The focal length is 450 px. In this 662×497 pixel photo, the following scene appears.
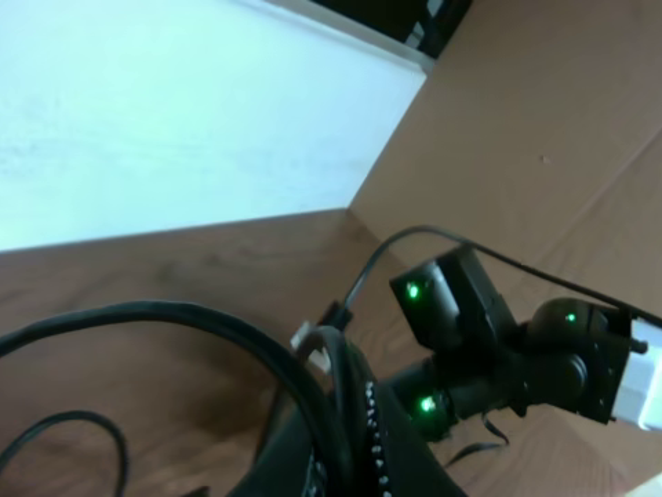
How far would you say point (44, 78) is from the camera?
1.434 ft

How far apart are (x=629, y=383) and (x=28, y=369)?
519mm

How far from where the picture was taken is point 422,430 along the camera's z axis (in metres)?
0.330

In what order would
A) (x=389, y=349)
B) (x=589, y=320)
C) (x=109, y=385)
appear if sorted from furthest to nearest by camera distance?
(x=389, y=349), (x=109, y=385), (x=589, y=320)

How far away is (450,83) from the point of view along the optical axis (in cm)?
89.6

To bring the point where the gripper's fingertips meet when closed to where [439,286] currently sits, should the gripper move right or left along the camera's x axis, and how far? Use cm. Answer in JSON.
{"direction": "right", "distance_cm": 7.7}

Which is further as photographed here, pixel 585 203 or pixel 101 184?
pixel 585 203

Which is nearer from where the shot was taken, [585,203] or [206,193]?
[206,193]

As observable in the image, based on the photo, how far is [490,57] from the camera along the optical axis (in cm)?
84.2

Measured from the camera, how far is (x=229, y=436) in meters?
0.503

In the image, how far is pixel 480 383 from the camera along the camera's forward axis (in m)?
0.321

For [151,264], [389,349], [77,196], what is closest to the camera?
[77,196]

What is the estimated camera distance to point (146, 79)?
51.0 centimetres

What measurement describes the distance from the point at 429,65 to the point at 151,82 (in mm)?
596

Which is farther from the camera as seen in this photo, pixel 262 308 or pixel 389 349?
pixel 389 349

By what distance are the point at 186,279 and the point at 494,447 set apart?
0.547 m

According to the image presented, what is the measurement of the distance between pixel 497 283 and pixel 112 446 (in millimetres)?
732

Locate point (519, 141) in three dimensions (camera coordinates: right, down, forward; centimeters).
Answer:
(35.7, -20.2, 83.3)

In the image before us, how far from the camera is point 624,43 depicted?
2.333 ft

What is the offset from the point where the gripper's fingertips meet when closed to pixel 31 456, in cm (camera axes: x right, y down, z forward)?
(-26.5, 14.8, 30.3)

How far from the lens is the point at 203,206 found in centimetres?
73.0

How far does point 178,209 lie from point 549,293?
68.6cm

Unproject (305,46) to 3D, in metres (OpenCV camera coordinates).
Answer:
(-0.036, -0.288, 0.638)

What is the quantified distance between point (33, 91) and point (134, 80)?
99mm

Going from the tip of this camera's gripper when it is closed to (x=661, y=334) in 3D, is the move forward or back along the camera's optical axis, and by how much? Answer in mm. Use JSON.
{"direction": "forward", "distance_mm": 191}

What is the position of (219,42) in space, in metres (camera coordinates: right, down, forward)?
(-0.132, -0.247, 0.539)

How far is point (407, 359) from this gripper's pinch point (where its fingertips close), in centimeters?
70.5
